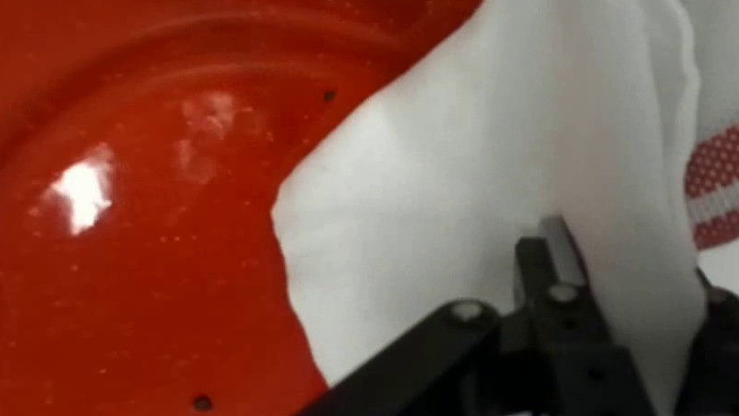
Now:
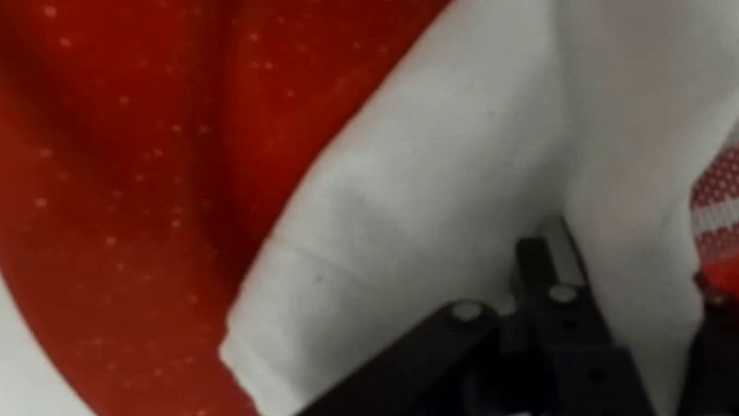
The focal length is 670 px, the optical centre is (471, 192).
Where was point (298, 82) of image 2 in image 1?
[17, 335]
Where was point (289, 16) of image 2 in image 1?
out of view
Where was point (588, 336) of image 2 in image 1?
on the gripper
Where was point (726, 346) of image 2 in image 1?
on the gripper
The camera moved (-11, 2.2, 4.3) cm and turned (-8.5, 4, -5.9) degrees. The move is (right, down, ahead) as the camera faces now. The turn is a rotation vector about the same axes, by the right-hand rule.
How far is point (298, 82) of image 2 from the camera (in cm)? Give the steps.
Same point in image 1: (17, 335)
Lens distortion: small
With the camera's turn undone = (17, 335) rotated by (8.5, -4, 5.9) degrees = (-55, 187)
Shift in x = -55 - 298 = -353 px
Pixels from centre = -55 - 471 = -526 px
Depth = (focal length * move right - pixels from centre * move ahead) / shift = (670 * (-11) - (-526) * 4.3) / (-353) = (-7370 - (-2261.8)) / (-353) = -5108.2 / (-353) = 14.5 cm
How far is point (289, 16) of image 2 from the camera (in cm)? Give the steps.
Same point in image 1: out of view, so can't triangulate
Estimated depth: about 13.9 cm
